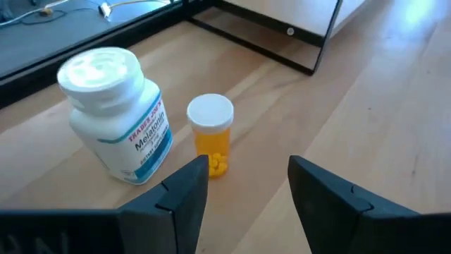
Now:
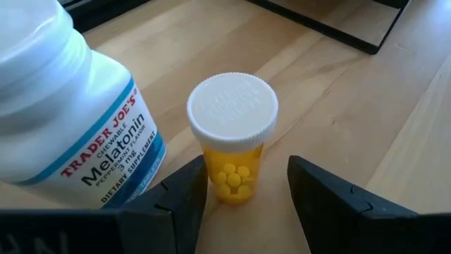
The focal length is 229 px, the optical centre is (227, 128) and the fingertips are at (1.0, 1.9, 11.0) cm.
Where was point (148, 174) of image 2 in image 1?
[162, 152]
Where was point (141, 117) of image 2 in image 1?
[162, 114]
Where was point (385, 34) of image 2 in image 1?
[316, 63]
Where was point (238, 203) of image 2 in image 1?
[218, 174]
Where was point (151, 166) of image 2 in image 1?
[165, 147]
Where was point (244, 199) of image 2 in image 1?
[223, 171]
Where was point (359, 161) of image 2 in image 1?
[298, 143]
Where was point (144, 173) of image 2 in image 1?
[161, 150]
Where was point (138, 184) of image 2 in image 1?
[158, 157]
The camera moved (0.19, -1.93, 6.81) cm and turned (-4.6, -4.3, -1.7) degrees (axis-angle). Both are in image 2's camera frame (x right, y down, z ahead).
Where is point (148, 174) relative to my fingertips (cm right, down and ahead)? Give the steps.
Match in image 1: (162, 152)
Lens distortion: small
Corrected for the turn = (162, 152) rotated by (4.6, 4.3, 1.7) degrees = (180, 132)
Disparity in y = 132 - 174 = -42 px
Pixels from centre = 132 - 128 = 4 px
Depth = (focal length × move down - pixels from centre × move ahead) / disparity = (229 × (-1.93) - 4 × 6.81) / (-42) = (-441.97 - 27.24) / (-42) = -469.21 / (-42) = 11.2 cm
Right of the camera = (x - centre x) × depth / focal length = (148 - 227) × 11.2 / 229 = -3.9 cm
Down from the camera = (y - centre y) × depth / focal length = (174 - 128) × 11.2 / 229 = 2.2 cm
Offset = (right, down, depth) - fingertips = (-3.9, 2.2, 11.2) - (1.0, 1.9, 11.0) = (-4.9, 0.3, 0.2) cm
Would the fingertips close on that exact spot? maybe
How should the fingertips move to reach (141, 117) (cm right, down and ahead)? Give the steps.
Match in image 1: (162, 114)
Lens distortion: small
Corrected for the turn = (162, 114) rotated by (4.6, 4.3, 1.7) degrees = (180, 94)
Disparity in x = 180 - 141 = 39 px
Pixels from centre = 180 - 227 = -47 px
Depth = (focal length × move right - pixels from centre × move ahead) / disparity = (229 × 0.19 - (-47) × 6.81) / 39 = (43.51 - (-320.07)) / 39 = 363.58 / 39 = 9.3 cm
Right of the camera = (x - centre x) × depth / focal length = (141 - 227) × 9.3 / 229 = -3.5 cm
Down from the camera = (y - centre y) × depth / focal length = (117 - 128) × 9.3 / 229 = -0.4 cm
Offset = (right, down, depth) - fingertips = (-3.5, -0.4, 9.3) - (1.0, 1.9, 11.0) = (-4.5, -2.3, -1.7) cm
Would the fingertips close on that exact spot? no
